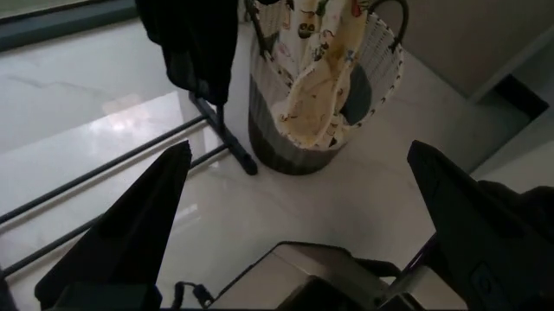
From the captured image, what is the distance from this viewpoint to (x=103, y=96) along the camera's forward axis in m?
0.973

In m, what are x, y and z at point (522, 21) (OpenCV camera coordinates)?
(0.922, -0.499, 1.048)

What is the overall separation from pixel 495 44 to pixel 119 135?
1.478m

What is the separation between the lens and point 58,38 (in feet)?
3.477

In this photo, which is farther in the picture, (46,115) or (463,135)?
(463,135)

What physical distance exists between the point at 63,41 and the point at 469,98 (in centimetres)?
171.7

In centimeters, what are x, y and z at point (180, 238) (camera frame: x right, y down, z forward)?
(-26.7, 23.6, 80.1)

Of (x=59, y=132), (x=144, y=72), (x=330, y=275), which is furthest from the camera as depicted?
(x=144, y=72)

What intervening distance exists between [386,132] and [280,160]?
1.668 ft

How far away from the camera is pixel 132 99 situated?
98.6 cm

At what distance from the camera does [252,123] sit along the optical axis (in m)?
0.855

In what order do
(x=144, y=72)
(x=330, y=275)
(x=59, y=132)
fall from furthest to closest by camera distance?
(x=144, y=72) > (x=59, y=132) > (x=330, y=275)

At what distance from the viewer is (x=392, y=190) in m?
0.997

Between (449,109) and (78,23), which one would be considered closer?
(78,23)

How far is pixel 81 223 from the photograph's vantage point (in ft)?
2.539

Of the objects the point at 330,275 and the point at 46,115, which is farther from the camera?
the point at 46,115

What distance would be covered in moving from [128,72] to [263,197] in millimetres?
683

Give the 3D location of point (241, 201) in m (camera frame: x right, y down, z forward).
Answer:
(-0.105, 0.145, 0.883)

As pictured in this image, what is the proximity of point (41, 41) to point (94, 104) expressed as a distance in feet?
1.158

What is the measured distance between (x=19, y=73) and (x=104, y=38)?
30.5 cm

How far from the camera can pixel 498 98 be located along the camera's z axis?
4.418 ft

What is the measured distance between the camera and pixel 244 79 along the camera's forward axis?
1115 mm

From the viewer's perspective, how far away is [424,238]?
924 millimetres
